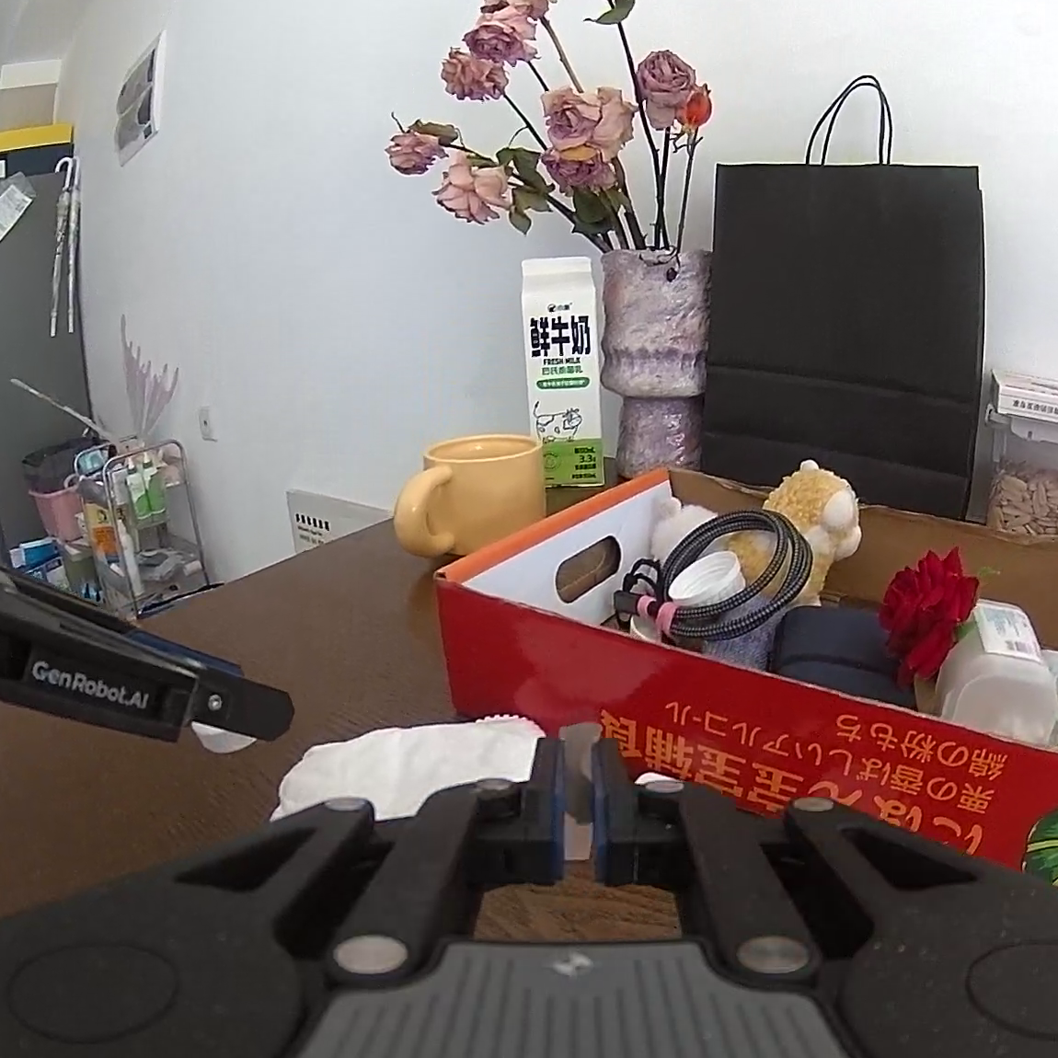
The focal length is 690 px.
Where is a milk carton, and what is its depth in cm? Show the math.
Position in the image: (561, 337)
Endpoints: (527, 374), (598, 370)
Apparent span = √((598 − 527)² + (374 − 370)²) = 71 px
Physical span ≈ 6.9 cm
Depth = focal length × physical span ÷ apparent span = 690 × 6.9 ÷ 71 = 67.1 cm
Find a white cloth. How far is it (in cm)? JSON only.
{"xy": [392, 769], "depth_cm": 26.2}
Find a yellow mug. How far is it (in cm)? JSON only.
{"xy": [479, 490], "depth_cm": 49.9}
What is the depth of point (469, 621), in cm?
29.4
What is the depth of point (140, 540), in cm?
158.8
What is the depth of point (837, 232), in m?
0.50
